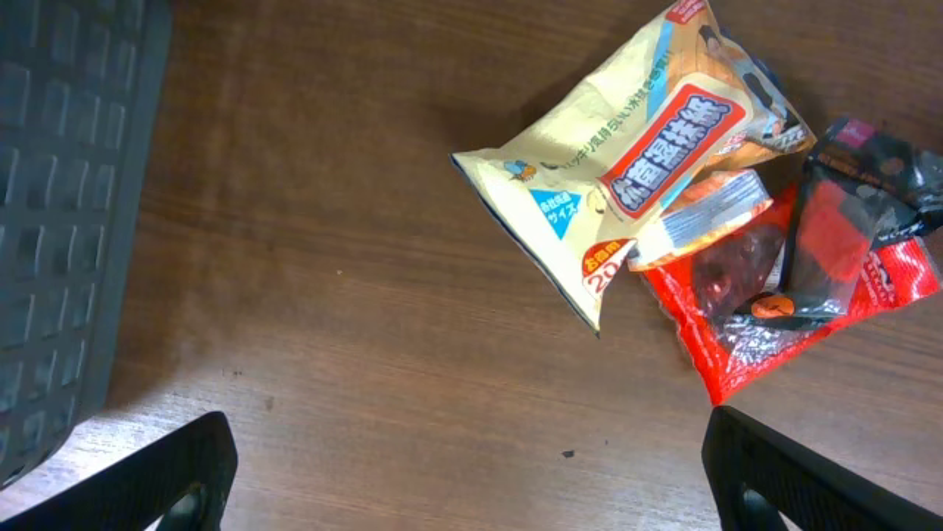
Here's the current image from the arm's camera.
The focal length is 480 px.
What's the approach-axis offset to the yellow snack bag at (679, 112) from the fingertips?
Estimated 22.1 centimetres.
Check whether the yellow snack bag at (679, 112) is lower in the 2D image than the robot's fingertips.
No.
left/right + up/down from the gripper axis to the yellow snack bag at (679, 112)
The sideways and vertical offset from the gripper's axis to the yellow snack bag at (679, 112) is 12.2 centimetres to the right and 3.0 centimetres up.
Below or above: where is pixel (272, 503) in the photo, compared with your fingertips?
In the photo, pixel (272, 503) is below the fingertips.
